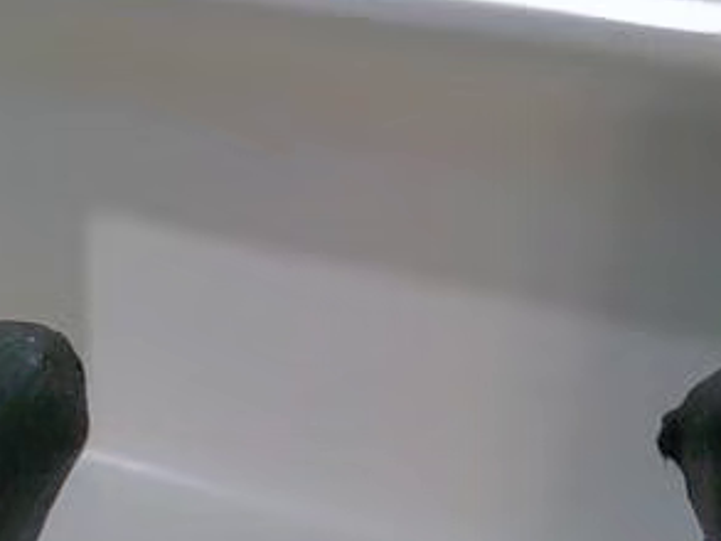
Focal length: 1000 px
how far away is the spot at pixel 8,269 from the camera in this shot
approx. 35.9 centimeters
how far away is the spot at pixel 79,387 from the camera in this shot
approx. 10.1 centimeters
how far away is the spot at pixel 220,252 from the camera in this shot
approx. 33.4 centimeters
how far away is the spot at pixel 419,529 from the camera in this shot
approx. 34.5 centimeters
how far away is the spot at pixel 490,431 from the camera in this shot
approx. 32.6 centimeters
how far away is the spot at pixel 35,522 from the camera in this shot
approx. 9.0 centimeters
